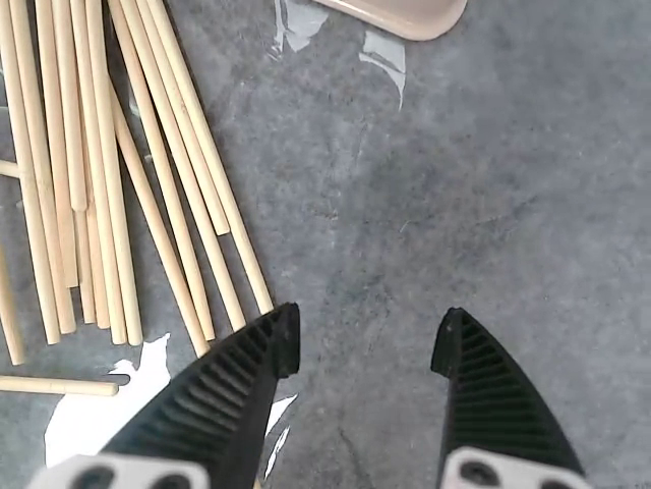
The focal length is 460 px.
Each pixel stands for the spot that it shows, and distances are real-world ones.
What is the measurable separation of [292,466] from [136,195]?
13.2cm

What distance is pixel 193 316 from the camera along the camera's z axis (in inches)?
7.53

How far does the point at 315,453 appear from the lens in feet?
0.65

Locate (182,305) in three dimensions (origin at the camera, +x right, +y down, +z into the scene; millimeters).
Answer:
(-63, 25, 191)

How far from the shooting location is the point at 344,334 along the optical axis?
0.639 ft

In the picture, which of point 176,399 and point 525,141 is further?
point 525,141

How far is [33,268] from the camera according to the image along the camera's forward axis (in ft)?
0.63

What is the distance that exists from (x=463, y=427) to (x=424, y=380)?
0.11 m

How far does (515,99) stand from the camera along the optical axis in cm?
19.0

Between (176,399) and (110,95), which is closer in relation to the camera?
(176,399)

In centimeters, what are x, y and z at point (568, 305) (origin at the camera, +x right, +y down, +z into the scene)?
(9.9, 2.5, 19.5)

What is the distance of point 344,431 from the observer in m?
0.20

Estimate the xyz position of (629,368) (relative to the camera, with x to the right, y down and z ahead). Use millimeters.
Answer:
(126, 53, 197)

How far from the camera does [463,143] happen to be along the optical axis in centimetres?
19.1

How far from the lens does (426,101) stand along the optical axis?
19.0 cm

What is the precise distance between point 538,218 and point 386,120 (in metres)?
0.08

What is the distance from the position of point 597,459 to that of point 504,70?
17.0 cm

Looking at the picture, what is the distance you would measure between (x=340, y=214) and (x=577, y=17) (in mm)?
126

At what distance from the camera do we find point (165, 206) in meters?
0.19

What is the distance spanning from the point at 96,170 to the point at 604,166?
0.21 metres
